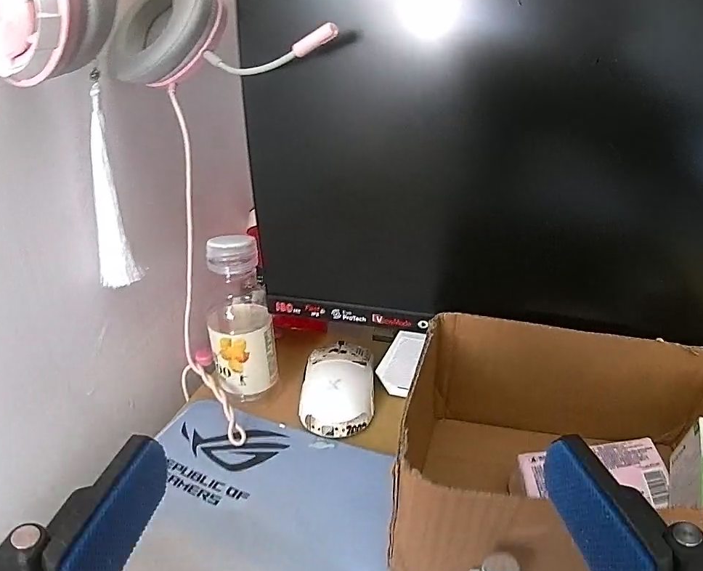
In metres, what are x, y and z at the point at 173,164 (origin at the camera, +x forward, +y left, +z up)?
(0.375, 0.160, 0.111)

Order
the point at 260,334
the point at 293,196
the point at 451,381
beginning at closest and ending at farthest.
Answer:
the point at 293,196
the point at 451,381
the point at 260,334

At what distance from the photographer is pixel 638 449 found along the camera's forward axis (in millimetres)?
252

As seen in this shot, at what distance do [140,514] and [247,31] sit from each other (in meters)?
0.276

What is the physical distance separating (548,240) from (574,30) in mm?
135

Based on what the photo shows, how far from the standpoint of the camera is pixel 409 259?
0.306m

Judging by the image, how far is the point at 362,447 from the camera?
34.2 cm

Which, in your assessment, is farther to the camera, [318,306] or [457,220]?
[318,306]

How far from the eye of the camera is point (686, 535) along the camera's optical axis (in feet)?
0.187

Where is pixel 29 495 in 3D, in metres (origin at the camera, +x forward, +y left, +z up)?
(0.254, 0.253, -0.159)

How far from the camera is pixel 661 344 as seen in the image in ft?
0.878

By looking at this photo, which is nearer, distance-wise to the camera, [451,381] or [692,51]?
[692,51]

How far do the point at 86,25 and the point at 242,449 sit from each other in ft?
1.046

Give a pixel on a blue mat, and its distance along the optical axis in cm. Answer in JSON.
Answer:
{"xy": [247, 561], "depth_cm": 24.2}

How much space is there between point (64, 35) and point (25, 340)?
206 millimetres

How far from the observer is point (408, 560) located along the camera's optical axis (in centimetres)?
21.3

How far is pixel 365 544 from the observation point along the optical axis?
10.07 inches

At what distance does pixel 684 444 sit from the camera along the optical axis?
21.5 cm
